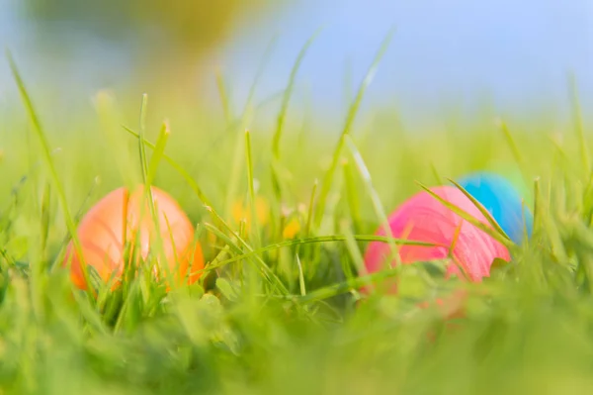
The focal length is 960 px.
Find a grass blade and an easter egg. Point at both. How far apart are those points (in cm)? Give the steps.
Grass blade: at (49, 168), depth ~ 30.9 cm
Easter egg: at (439, 234), depth ~ 33.0 cm
Difference across the image ~ 13.0 cm
Depth difference = 33.0 - 30.9 = 2.1 cm
Straight-line distance = sqrt(difference across the image**2 + depth difference**2) = sqrt(13.0**2 + 2.1**2) = 13.2 cm
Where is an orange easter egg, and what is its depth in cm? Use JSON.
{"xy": [125, 231], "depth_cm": 32.2}
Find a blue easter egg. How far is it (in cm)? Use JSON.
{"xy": [500, 202], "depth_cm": 38.3}
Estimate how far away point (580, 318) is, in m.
0.26
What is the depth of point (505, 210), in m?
0.38
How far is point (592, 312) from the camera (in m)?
0.26
